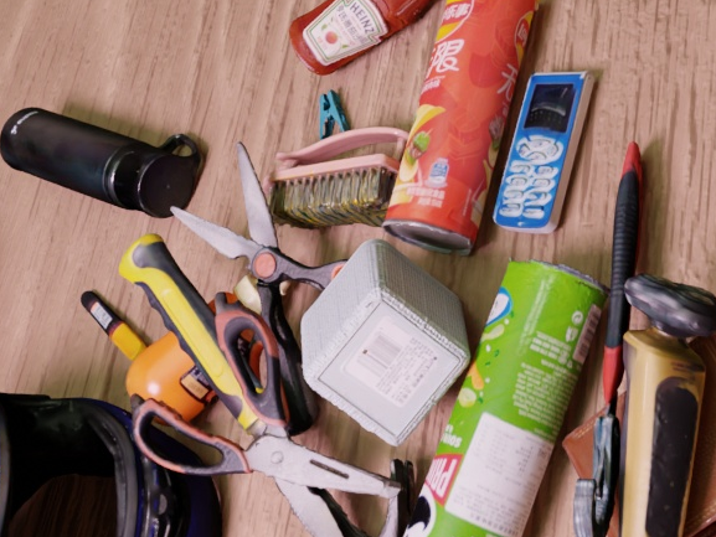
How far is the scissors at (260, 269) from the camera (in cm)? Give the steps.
Edge pixels: (179, 207), (300, 434)
Physical size parallel to the image plane: about 19.4 cm
Size in the image = sqrt((300 - 179)^2 + (434 - 207)^2) = 257 px
Focal length: about 1140 px
Distance from the camera = focal length * physical size / size in the image = 1140 * 19.4 / 257 = 86.1 cm
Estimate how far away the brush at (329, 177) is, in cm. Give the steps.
Edge pixels: (269, 179), (396, 179)
Physical size parallel to the image plane: about 10.0 cm
Size in the image = 396 - 269 = 127 px
Distance from the camera = focal length * physical size / size in the image = 1140 * 10.0 / 127 = 89.8 cm
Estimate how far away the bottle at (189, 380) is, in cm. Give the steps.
Edge pixels: (127, 389), (255, 337)
Physical size parallel to the image plane: about 10.9 cm
Size in the image = sqrt((255 - 127)^2 + (389 - 337)^2) = 138 px
Distance from the camera = focal length * physical size / size in the image = 1140 * 10.9 / 138 = 90.0 cm
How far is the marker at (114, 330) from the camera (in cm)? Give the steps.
Edge pixels: (83, 293), (139, 354)
Physical size parallel to the image plane: about 7.4 cm
Size in the image = sqrt((139 - 83)^2 + (354 - 293)^2) = 83 px
Distance from the camera = focal length * physical size / size in the image = 1140 * 7.4 / 83 = 101.6 cm
